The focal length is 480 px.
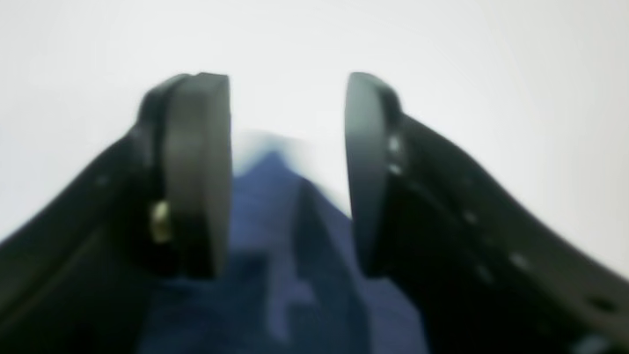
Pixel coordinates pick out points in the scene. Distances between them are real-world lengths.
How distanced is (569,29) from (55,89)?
0.239 metres

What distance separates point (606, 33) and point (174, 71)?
0.200 m

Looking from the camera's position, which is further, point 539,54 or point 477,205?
point 539,54

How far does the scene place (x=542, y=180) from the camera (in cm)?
21.3

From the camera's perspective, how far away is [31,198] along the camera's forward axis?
21.6 cm

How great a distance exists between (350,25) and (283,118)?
0.176 feet

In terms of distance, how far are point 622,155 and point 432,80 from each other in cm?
9.0

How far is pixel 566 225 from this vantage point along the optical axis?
211 mm

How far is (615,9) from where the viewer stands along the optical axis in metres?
0.218

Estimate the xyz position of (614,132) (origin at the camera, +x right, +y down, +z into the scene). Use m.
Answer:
(0.134, -0.020, 0.215)

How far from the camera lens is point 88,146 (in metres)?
0.218

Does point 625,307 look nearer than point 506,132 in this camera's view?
Yes

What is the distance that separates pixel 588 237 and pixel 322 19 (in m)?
0.151

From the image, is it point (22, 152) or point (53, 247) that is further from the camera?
point (22, 152)

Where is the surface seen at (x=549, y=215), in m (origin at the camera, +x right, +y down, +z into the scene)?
(0.102, 0.016, 0.211)

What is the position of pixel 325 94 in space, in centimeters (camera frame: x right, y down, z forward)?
(0.5, -3.8, 21.7)

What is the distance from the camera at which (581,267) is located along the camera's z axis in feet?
0.200

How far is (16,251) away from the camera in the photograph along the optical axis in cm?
6.5

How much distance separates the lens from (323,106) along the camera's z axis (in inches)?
8.51

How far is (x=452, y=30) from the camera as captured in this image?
0.218 m

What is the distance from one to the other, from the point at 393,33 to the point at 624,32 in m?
0.107
